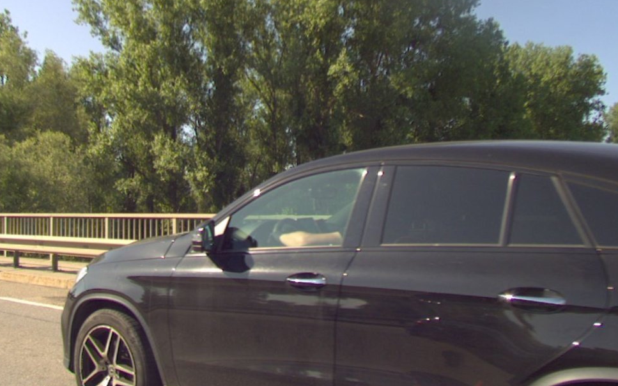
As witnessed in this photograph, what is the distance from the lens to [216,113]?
195ft

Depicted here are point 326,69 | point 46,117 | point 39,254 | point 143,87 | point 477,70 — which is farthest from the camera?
point 143,87

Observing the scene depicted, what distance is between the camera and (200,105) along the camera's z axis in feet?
186

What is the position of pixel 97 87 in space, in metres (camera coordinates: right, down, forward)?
(-22.08, -10.78, 64.32)

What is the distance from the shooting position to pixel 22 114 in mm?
39657

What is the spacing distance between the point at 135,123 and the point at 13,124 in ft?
62.3

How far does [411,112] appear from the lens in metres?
55.4

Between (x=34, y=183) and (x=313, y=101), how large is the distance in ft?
123

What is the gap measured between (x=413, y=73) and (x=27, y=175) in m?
37.2

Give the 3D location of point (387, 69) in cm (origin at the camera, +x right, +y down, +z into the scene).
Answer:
(749, -1179, 6421)

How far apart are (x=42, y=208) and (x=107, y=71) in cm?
3715

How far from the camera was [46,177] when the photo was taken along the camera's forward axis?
27.6m

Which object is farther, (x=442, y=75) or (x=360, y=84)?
(x=442, y=75)

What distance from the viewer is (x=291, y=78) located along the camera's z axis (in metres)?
54.1

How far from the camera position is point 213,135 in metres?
61.5

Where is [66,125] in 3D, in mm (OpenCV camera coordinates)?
(-15985, -4325, 40309)

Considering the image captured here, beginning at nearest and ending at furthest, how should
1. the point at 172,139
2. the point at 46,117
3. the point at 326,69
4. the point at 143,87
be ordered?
the point at 46,117
the point at 326,69
the point at 143,87
the point at 172,139

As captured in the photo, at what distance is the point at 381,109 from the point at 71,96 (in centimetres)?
2564

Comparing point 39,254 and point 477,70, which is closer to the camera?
point 39,254

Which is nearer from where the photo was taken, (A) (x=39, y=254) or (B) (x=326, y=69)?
(A) (x=39, y=254)

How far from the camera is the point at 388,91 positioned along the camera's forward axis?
53.9m

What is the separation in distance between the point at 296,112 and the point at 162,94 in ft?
41.3

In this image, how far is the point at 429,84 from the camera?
58.8 metres
